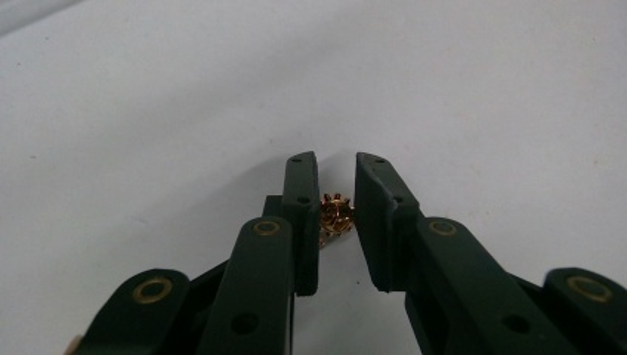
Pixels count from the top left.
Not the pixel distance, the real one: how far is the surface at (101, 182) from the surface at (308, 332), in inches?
About 3.5 inches.
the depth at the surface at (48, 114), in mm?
About 112 millimetres.
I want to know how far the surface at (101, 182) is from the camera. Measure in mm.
About 110 millimetres.
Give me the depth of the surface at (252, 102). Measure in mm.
About 117 millimetres.
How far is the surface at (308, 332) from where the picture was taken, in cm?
About 10.9 centimetres.
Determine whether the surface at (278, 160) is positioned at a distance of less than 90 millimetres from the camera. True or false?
False.
